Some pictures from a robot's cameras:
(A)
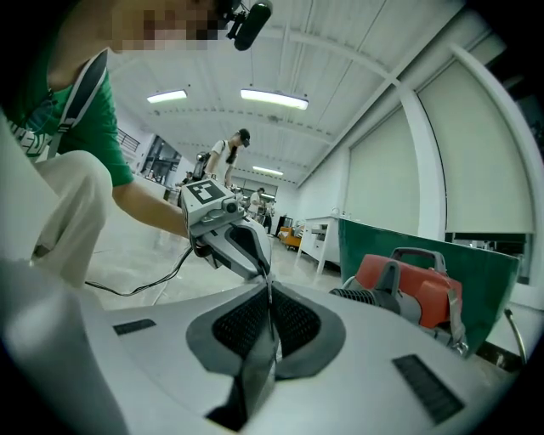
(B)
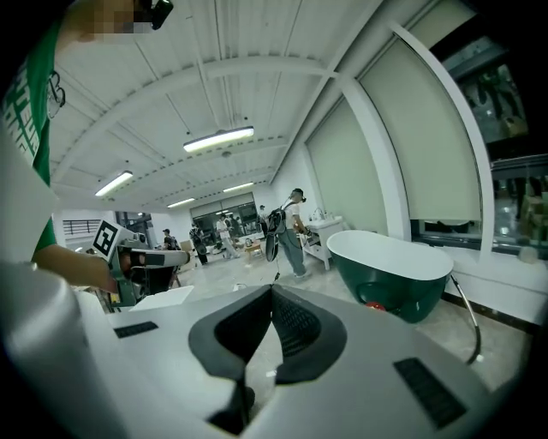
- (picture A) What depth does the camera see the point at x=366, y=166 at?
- 1.82 m
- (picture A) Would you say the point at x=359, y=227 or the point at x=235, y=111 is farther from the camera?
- the point at x=235, y=111
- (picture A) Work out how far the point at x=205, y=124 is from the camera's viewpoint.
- 3.03 m
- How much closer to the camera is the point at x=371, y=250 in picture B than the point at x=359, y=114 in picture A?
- 0.34 m
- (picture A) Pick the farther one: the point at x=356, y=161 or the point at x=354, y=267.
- the point at x=356, y=161
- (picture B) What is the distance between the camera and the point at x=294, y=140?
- 2.79 m
